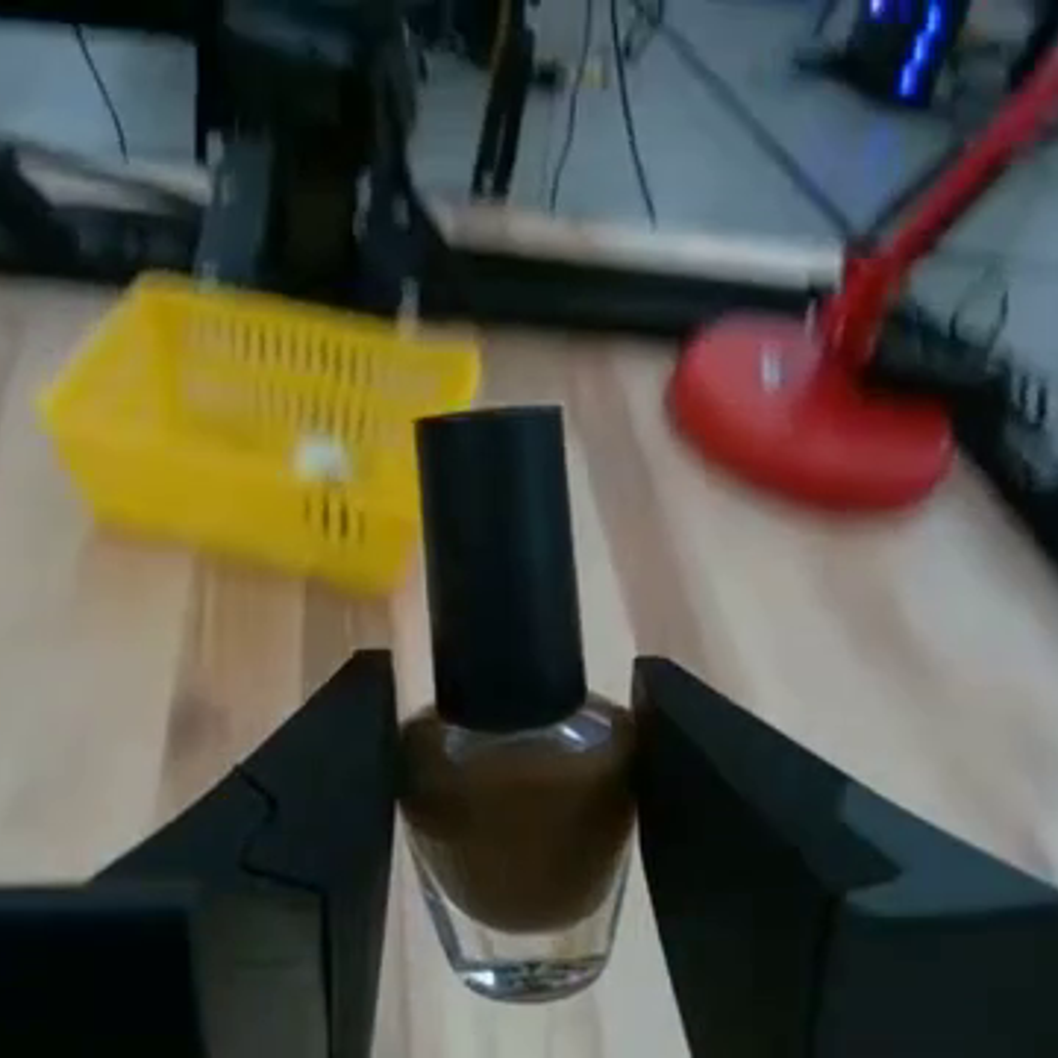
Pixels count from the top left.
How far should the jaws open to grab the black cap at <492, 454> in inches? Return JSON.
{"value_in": 0.6}
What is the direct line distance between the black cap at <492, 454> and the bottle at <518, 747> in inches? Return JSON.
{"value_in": 1.1}
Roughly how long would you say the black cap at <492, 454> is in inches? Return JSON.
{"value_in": 1.2}
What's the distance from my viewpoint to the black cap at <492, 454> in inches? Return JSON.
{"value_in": 3.7}
